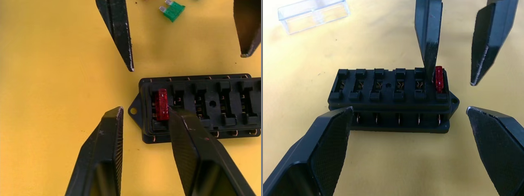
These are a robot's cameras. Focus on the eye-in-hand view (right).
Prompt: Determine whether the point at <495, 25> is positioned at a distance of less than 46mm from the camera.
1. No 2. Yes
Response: 1.

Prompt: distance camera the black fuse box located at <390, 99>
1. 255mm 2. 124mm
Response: 2.

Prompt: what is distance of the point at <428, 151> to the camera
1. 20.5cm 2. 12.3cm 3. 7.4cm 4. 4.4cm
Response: 2.

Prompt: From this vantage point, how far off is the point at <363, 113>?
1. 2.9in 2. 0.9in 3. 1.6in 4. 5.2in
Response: 4.

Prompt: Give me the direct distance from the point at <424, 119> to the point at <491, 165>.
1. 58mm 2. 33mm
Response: 1.

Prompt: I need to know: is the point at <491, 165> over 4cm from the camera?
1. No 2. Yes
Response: 2.

